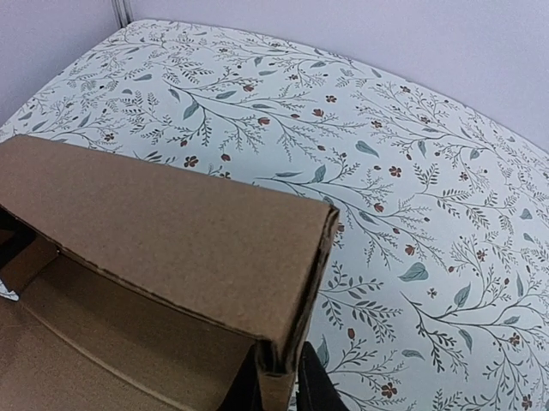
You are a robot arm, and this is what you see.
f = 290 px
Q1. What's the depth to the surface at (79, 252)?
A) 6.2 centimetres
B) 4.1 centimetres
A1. A

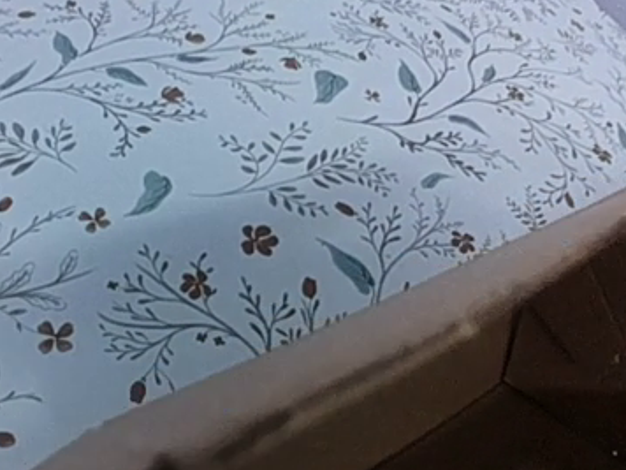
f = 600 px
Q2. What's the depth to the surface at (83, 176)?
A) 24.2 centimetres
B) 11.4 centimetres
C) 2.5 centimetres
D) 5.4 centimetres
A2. A

